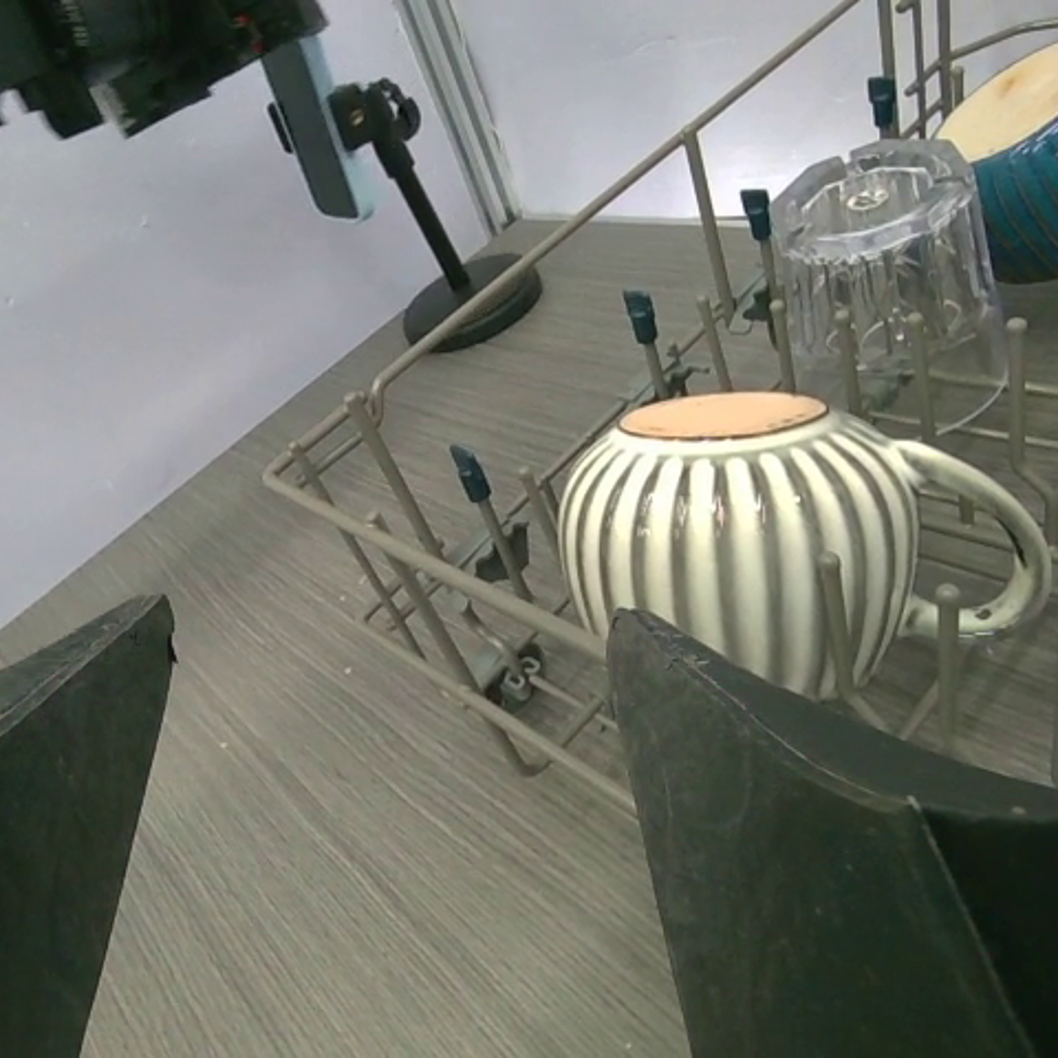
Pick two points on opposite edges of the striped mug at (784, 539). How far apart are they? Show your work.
True span ≈ 12.7 cm
Endpoints: (571, 477), (1034, 612)
Span in pixels = √((1034 - 571)² + (612 - 477)²) = 482 px
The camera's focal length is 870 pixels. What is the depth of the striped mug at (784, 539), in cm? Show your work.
Depth = focal length · true span / span in pixels = 870 · 12.7 / 482 = 22.9 cm
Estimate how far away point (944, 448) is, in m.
0.343
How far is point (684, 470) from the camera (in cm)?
22.6
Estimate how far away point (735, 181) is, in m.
0.637
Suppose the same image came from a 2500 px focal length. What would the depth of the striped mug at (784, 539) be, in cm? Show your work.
Depth = focal length · true span / span in pixels = 2500 · 12.7 / 482 = 65.9 cm
